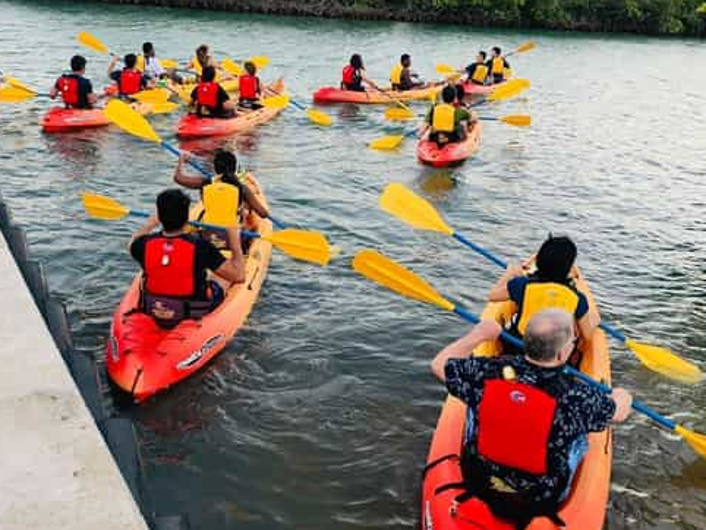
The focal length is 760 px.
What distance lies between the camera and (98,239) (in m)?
8.54

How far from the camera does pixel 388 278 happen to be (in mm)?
5539

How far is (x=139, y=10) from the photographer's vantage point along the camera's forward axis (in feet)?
134

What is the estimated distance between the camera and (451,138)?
12792 millimetres

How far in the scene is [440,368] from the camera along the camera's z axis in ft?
13.5

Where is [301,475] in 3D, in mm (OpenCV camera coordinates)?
(-341, 1374, 5015)

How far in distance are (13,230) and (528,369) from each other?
14.8 feet

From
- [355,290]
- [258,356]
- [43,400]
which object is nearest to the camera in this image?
[43,400]

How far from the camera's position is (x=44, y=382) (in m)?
3.49

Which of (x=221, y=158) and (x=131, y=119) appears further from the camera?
(x=131, y=119)

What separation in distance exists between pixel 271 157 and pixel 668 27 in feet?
147

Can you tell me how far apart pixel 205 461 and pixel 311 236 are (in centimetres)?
228

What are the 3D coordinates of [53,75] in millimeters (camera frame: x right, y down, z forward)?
(-7295, -4620, 18518)

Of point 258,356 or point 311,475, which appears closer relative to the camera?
point 311,475

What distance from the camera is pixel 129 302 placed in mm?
5937

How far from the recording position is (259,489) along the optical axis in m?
4.85

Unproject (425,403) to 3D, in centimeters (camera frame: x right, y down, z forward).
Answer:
(56, 107, 594)

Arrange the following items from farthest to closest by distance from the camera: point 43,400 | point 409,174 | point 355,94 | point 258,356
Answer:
1. point 355,94
2. point 409,174
3. point 258,356
4. point 43,400

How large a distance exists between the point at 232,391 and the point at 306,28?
1351 inches

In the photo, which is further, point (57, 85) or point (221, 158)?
point (57, 85)

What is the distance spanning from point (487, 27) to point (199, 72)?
117 feet

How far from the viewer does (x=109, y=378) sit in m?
5.58

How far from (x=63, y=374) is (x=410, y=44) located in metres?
33.4
